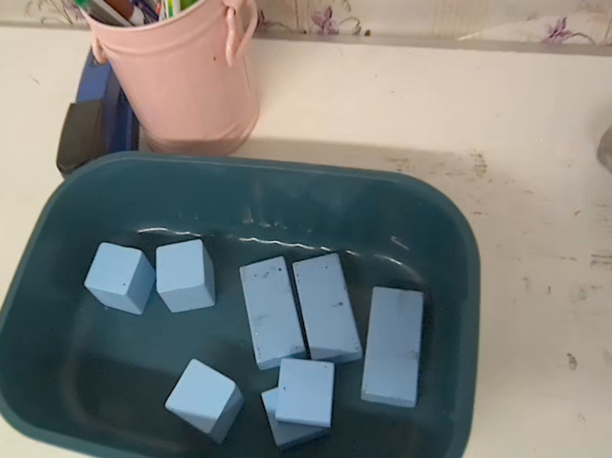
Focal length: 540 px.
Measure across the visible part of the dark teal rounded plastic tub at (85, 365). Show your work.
True span ≈ 24.7 cm
Edges: (18, 267), (476, 368)
Span in the image = √((476 − 18)² + (368 − 267)²) = 469 px
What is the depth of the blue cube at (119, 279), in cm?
31.7
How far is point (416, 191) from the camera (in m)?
0.28
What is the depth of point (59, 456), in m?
0.32
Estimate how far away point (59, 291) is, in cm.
33.7
